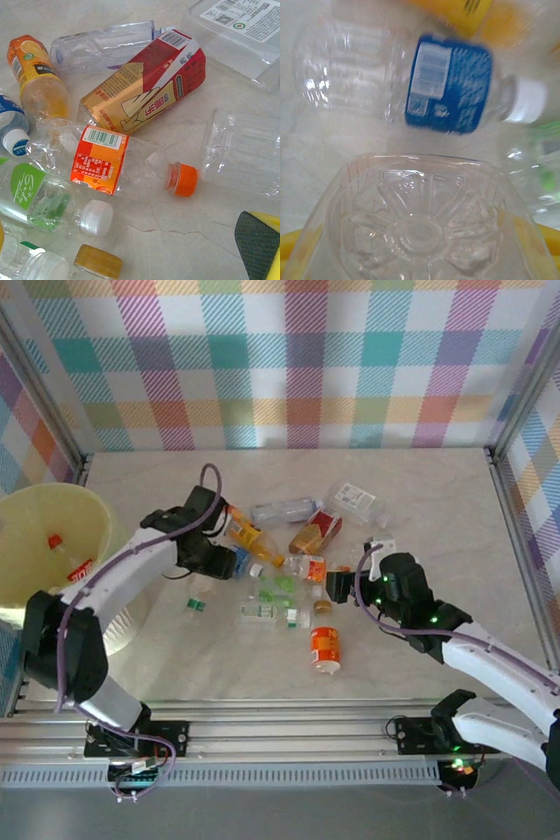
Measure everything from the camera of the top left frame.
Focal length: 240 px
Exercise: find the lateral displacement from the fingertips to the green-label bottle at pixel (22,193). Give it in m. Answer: Left 0.091 m
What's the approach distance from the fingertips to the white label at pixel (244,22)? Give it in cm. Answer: 22.1 cm
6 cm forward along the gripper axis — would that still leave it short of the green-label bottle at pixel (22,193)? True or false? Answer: True
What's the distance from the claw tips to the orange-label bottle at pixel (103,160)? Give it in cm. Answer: 11.1 cm
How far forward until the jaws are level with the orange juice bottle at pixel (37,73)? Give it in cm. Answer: 24.6 cm
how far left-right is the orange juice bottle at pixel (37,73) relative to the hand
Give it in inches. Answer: Left 4.1 in
